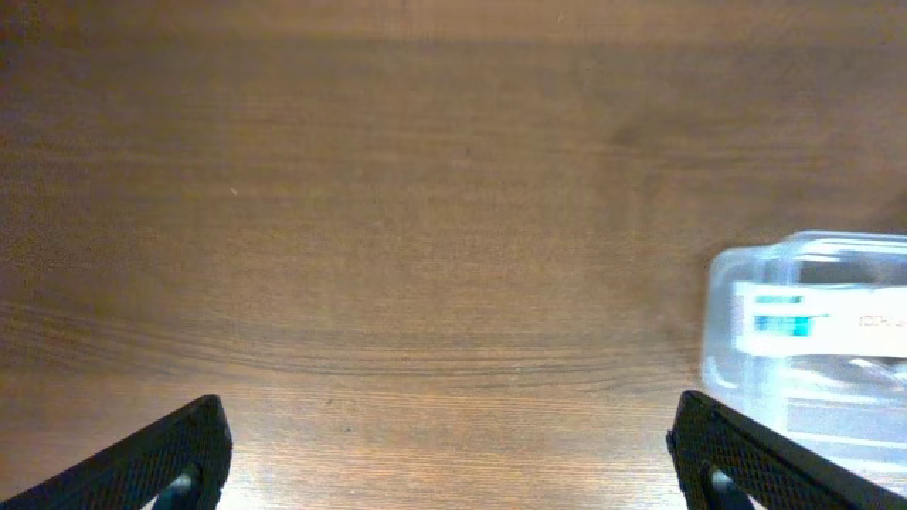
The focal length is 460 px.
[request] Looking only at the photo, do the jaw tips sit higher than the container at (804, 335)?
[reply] no
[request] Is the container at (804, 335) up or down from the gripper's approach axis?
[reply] down
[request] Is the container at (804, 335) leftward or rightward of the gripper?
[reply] right
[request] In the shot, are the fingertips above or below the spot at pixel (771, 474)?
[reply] above
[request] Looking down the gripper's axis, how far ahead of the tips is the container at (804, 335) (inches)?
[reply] 7.5
